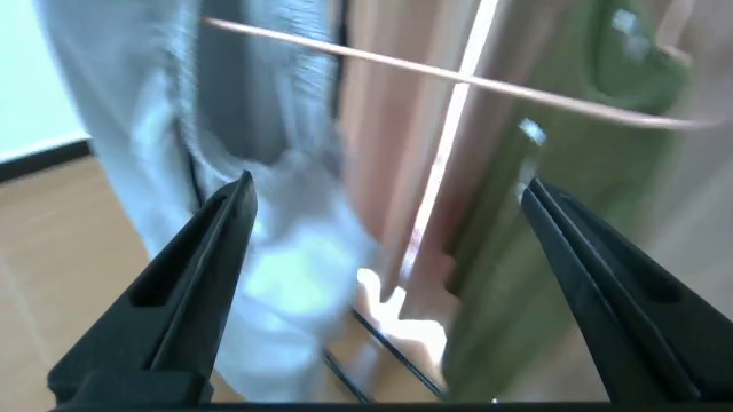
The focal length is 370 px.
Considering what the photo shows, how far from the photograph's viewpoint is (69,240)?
1217 mm

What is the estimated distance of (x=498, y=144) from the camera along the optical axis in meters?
0.602

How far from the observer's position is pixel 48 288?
108.8 centimetres

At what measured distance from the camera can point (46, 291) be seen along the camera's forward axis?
1084mm

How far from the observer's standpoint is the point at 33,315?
102.6 centimetres

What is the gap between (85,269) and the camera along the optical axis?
45.10 inches

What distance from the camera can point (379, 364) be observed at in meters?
0.987

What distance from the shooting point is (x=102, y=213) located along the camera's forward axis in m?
1.306

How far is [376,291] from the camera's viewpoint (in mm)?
1106
